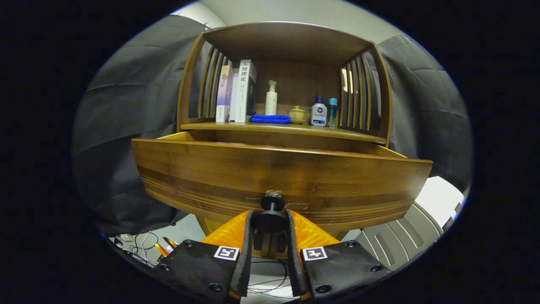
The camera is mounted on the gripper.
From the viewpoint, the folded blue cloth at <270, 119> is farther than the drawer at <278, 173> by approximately 31.1 cm.
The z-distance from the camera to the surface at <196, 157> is 14.8 cm.
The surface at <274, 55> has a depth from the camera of 45.4 cm.
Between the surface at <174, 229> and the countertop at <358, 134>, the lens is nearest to the countertop at <358, 134>.
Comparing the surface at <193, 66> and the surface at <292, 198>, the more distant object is the surface at <193, 66>.
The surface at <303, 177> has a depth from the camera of 14.6 cm.
